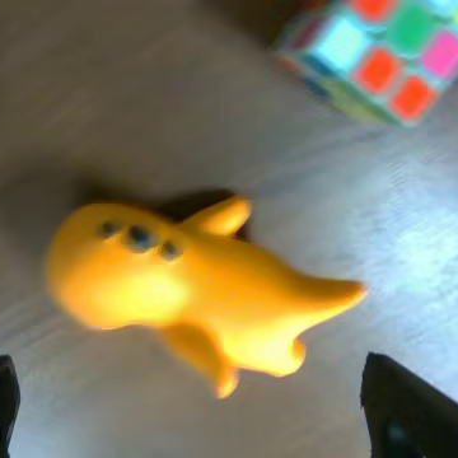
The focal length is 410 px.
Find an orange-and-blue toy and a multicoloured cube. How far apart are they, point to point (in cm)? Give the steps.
Orange-and-blue toy: at (145, 271), depth ≈ 17.8 cm
Multicoloured cube: at (377, 52), depth ≈ 16.3 cm
Gap across the image ≈ 12.8 cm
Depth gap = 17.8 - 16.3 = 1.5 cm
Total distance = √(gap across the image² + depth gap²) = √(12.8² + 1.5²) = 12.9 cm
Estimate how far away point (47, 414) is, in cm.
28.0
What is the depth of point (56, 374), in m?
0.27
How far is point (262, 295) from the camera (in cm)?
19.7
